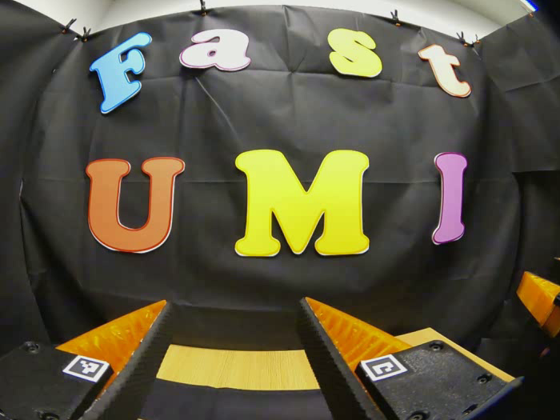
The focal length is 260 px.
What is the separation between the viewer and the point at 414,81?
0.647 metres

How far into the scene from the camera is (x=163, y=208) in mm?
576

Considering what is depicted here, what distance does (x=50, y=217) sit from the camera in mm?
513

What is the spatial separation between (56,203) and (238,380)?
2.389ft

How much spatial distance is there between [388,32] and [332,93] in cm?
47.0

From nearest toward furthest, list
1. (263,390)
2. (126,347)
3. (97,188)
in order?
(126,347) < (263,390) < (97,188)

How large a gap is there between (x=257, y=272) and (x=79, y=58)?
3.459ft

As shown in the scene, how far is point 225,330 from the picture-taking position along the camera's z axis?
1.936ft

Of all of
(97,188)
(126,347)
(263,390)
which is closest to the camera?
(126,347)

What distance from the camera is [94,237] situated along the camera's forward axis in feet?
1.814

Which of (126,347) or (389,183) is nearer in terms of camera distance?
(126,347)

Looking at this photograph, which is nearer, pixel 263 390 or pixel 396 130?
pixel 263 390

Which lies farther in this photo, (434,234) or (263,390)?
(434,234)

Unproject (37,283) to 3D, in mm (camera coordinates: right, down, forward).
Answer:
(-747, 282, 499)

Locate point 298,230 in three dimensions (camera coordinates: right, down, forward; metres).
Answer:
(0.043, 0.053, 0.601)

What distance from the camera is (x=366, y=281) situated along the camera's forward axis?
63.0 cm

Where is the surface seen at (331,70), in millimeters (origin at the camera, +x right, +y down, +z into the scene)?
(163, -444, 623)

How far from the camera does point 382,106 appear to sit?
637 millimetres

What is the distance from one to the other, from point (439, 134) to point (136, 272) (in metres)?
0.959

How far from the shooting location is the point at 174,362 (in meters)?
0.503

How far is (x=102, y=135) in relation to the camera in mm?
584

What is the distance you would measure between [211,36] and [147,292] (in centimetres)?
87.7

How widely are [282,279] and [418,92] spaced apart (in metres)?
0.745
